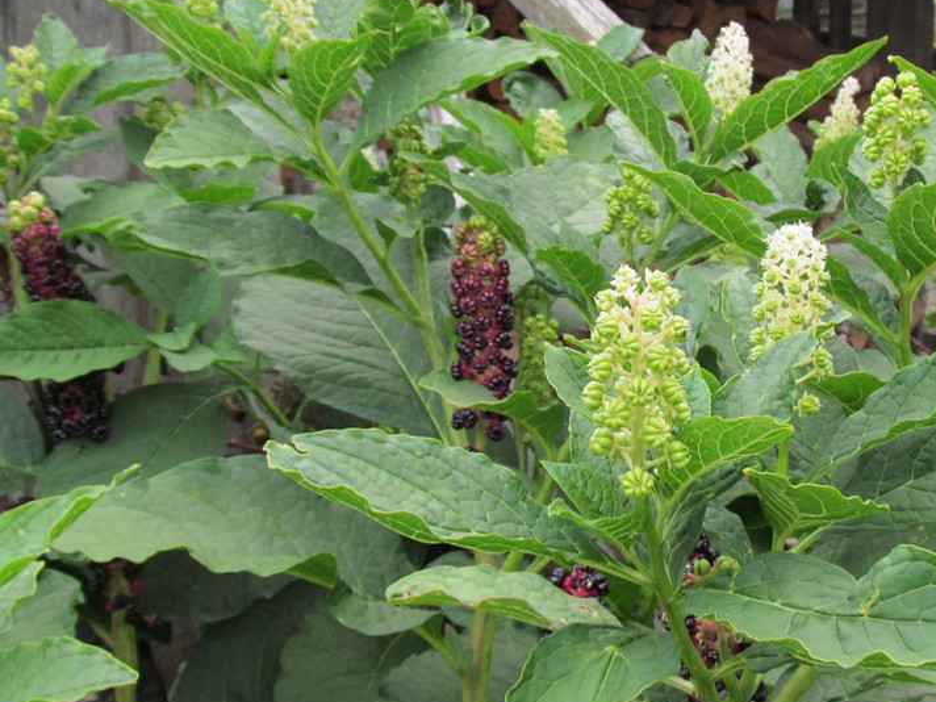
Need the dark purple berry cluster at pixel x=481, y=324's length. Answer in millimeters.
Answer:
121
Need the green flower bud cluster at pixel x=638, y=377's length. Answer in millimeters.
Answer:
95
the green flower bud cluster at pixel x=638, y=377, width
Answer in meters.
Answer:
0.039
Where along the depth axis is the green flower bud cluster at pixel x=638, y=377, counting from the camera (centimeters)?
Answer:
73.3
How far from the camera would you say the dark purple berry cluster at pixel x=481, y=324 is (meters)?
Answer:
0.957
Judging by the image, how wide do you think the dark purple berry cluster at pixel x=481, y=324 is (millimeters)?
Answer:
31
